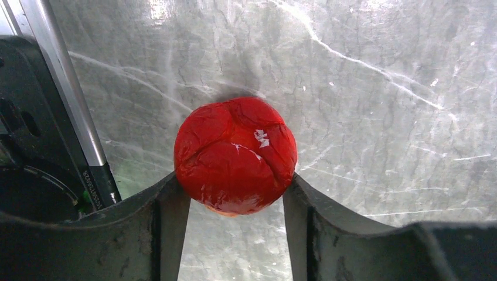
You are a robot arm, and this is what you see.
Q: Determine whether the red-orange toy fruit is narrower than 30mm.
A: no
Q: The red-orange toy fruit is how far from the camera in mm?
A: 114mm
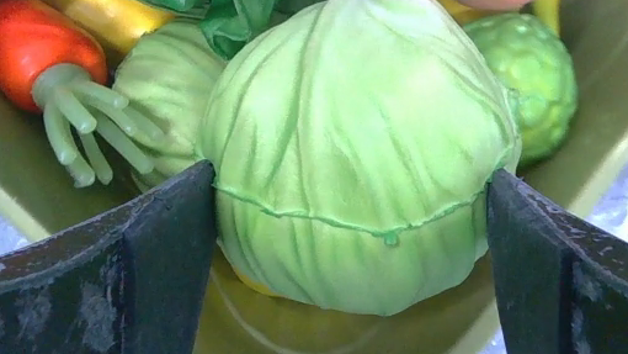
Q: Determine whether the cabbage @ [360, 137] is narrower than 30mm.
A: no
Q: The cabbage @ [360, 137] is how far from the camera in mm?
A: 124mm
